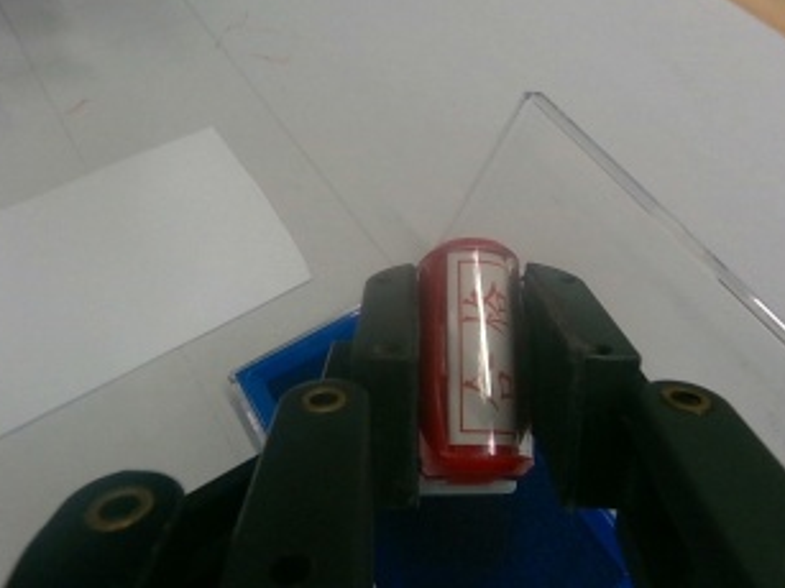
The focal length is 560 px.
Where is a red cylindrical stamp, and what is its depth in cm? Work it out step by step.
Location: (469, 272)
Endpoints: (461, 239), (477, 481)
Apparent size = √((477 - 461)² + (481 - 239)²) = 243 px
Real size ≈ 4.2 cm
Distance = focal length × real size / apparent size = 560 × 4.2 / 243 = 9.7 cm
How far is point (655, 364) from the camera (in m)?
0.23
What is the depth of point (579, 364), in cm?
7.4
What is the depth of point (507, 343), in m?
0.09
